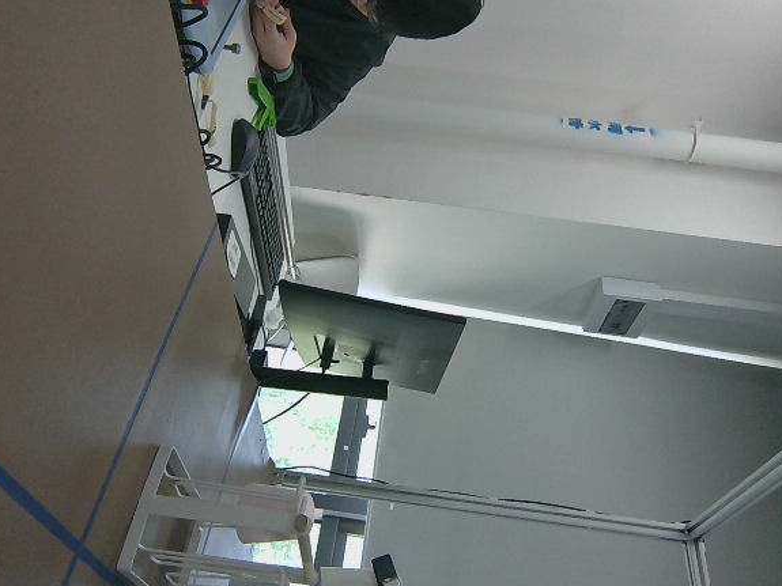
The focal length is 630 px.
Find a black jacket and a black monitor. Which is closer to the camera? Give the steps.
Black jacket: at (340, 46), depth ≈ 134.5 cm
Black monitor: at (355, 336), depth ≈ 116.2 cm
Comparison: 116.2 < 134.5
Closer: black monitor
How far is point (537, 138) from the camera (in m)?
2.489
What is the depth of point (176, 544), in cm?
78.3
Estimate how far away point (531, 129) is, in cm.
246.9
